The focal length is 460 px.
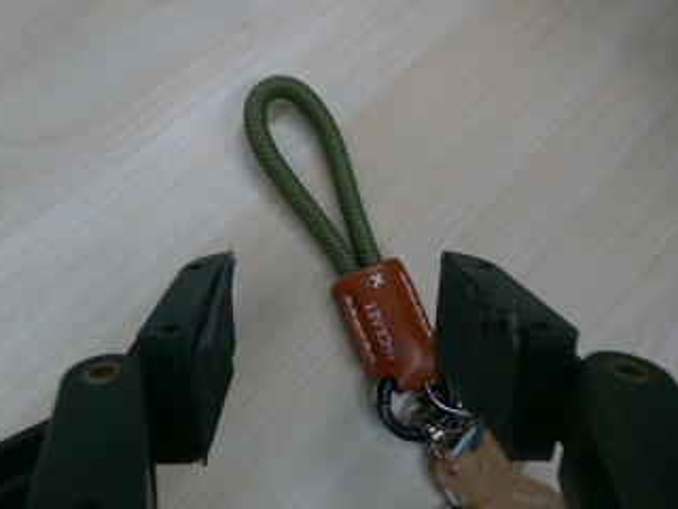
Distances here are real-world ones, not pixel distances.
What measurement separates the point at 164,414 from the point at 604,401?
0.063 m

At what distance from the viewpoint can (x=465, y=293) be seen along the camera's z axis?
9.1cm

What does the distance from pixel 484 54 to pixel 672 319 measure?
4.87 inches

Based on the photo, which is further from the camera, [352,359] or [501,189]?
[501,189]

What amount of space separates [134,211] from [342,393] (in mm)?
86

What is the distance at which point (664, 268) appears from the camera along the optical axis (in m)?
0.187

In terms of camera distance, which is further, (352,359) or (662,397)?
(352,359)

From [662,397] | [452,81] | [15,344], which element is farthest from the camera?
[452,81]

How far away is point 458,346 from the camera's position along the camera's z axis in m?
0.094

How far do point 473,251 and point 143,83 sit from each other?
0.122 m

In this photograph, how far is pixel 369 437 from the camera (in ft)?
0.483

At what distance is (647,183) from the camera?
189 mm

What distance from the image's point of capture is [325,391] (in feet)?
0.475

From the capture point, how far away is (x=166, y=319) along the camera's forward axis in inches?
2.86

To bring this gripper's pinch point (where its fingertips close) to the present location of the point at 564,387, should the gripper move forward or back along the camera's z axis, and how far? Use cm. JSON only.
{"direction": "back", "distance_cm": 3.9}

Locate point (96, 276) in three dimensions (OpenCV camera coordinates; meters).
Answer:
(-0.071, 0.007, 0.129)

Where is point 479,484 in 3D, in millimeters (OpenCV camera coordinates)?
(44, 73, 150)

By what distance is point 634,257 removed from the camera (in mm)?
184

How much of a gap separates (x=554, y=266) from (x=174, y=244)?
133mm

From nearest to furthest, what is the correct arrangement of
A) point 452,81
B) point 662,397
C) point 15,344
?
point 662,397 < point 15,344 < point 452,81

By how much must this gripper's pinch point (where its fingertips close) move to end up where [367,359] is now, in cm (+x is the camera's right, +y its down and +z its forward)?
(0.8, 2.4, 2.6)

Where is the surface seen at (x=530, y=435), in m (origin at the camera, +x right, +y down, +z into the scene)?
(0.031, 0.029, 0.077)

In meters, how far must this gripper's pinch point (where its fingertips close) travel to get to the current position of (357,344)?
0.035

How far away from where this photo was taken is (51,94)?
131 millimetres

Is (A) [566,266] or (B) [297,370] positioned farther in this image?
(A) [566,266]

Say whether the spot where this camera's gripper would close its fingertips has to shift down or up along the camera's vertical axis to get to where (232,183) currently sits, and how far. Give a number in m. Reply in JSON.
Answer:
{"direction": "up", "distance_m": 0.030}

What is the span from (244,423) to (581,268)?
0.132 m
